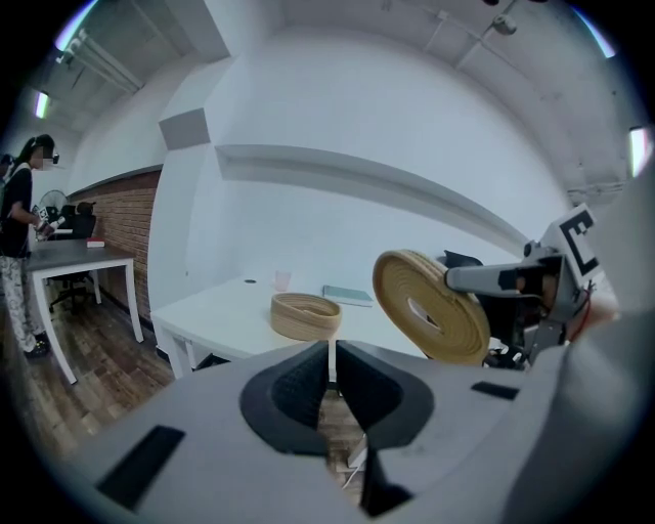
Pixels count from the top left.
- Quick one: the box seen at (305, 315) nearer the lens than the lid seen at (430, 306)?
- No
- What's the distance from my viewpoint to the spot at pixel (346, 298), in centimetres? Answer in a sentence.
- The estimated depth of the spot at pixel (346, 298) from the camera is 73.1 cm.
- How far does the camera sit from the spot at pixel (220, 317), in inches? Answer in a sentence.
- The spot at pixel (220, 317) appears at a camera distance of 15.2 in.
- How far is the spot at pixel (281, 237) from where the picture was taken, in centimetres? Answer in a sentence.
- The camera sees the spot at pixel (281, 237) at a depth of 83.9 cm.
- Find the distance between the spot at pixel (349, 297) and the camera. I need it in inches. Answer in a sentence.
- Seen from the camera, the spot at pixel (349, 297) lies at a depth of 29.4 in.
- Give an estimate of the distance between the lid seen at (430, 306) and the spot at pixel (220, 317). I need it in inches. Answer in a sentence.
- The estimated distance from the spot at pixel (220, 317) to the lid seen at (430, 306) is 20.0 in.
